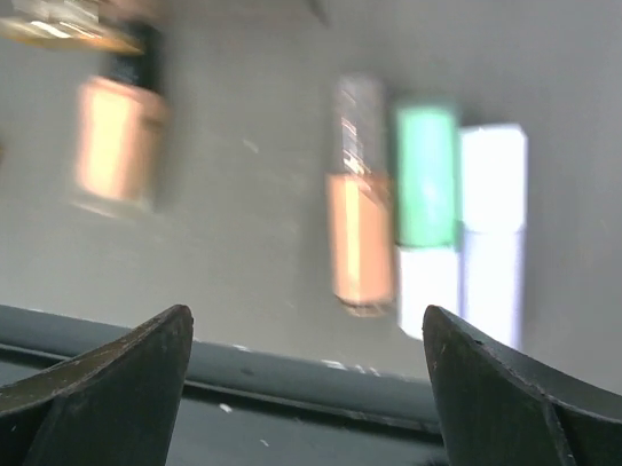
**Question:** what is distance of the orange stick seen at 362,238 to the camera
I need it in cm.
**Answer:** 22.2 centimetres

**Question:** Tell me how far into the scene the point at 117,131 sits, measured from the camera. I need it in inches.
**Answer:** 9.1 inches

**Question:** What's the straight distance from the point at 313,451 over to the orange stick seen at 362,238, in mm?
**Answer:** 147 millimetres

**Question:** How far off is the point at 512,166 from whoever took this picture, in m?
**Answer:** 0.209 metres

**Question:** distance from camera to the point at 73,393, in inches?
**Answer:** 3.0 inches

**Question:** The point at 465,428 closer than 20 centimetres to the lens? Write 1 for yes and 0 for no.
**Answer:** 1

